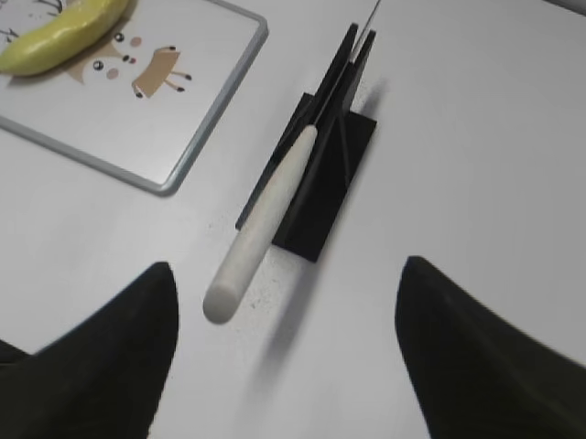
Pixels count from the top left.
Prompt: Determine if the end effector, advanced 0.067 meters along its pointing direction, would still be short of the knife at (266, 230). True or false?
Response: True.

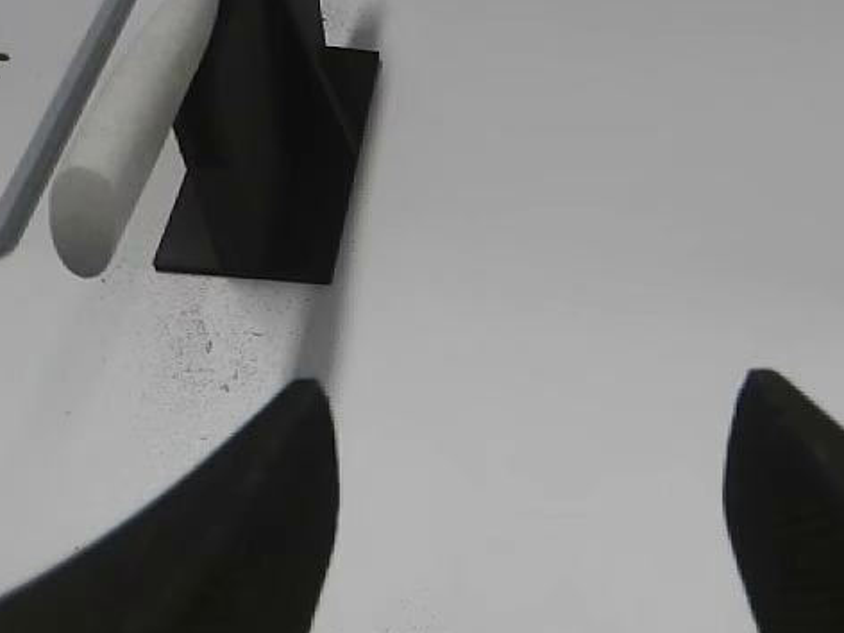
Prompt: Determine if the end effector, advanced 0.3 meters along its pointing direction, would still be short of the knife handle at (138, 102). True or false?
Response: False.

